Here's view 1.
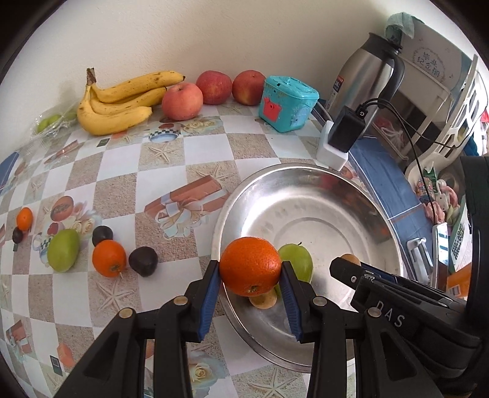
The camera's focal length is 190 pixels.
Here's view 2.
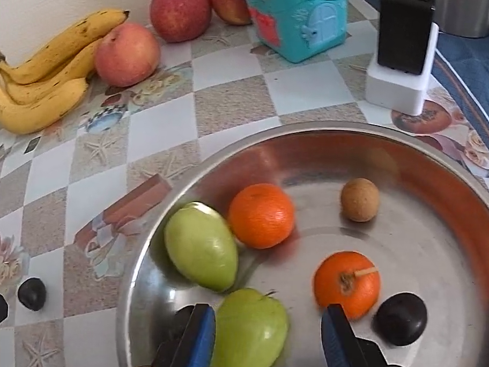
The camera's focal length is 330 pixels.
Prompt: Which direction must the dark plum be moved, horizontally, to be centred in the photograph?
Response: left

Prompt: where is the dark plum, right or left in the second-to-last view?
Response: left

